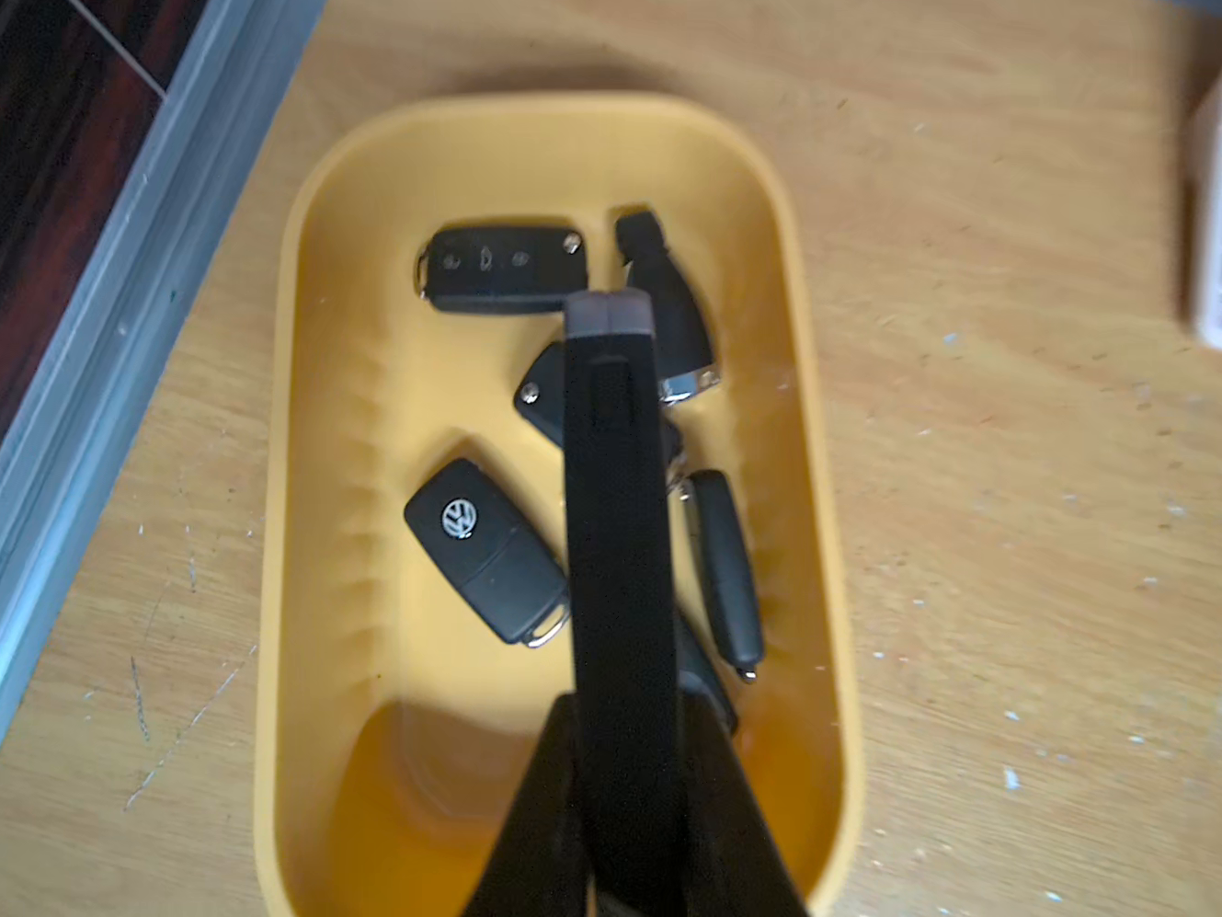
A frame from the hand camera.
Depth reading at the black car key at (479, 539)?
0.223m.
Tell me the width of the black car key at (479, 539) in the real world.
0.033m.
Longest visible extent of the black car key at (479, 539)?
0.070m.
